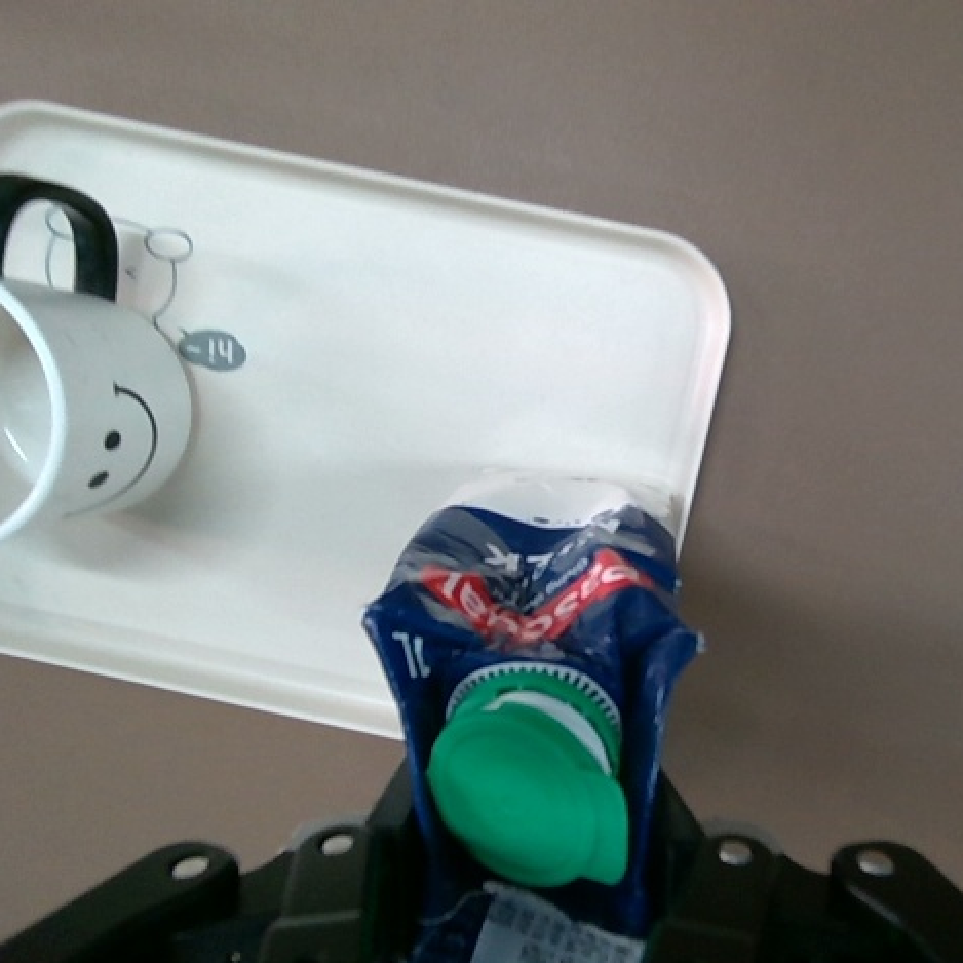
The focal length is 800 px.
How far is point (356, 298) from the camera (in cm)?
31.7
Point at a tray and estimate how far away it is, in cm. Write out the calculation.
Location: (393, 339)
Opposite edges: (246, 704), (358, 169)
Span in the image = sqrt((358 - 246)^2 + (704 - 169)^2) = 547 px
True span ≈ 22.5 cm
Depth = focal length * true span / span in the image = 800 * 22.5 / 547 = 32.9 cm
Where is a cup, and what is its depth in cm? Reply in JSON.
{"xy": [60, 391], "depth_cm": 23.6}
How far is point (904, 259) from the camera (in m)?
0.311
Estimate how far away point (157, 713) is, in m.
0.340
